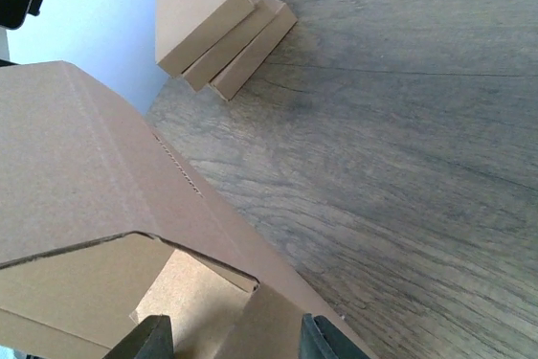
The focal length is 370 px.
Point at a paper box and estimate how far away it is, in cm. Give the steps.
Position in the image: (236, 73)
Endpoints: (219, 93), (289, 9)
Size in pixels = √((289 - 219)² + (93 - 9)²) = 109 px
True size ≈ 13.2 cm
Depth = focal length · true size / size in pixels = 370 · 13.2 / 109 = 44.8 cm
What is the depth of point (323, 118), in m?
0.374
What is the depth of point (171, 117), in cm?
58.8
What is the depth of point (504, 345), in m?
0.208
